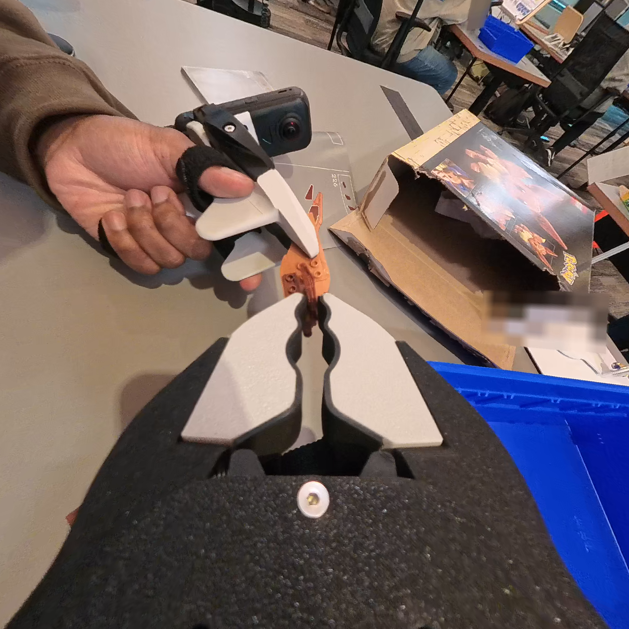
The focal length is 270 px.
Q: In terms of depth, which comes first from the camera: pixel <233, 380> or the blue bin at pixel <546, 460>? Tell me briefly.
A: Pixel <233, 380>, I think.
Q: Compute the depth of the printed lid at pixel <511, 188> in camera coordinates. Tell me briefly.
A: Estimated at 0.346 m.
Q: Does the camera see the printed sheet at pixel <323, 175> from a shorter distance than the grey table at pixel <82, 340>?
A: No.
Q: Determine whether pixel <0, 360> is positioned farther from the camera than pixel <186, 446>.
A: Yes.
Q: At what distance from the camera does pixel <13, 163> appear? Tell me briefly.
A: I'd say 0.181 m.
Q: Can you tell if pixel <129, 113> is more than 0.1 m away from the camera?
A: Yes.
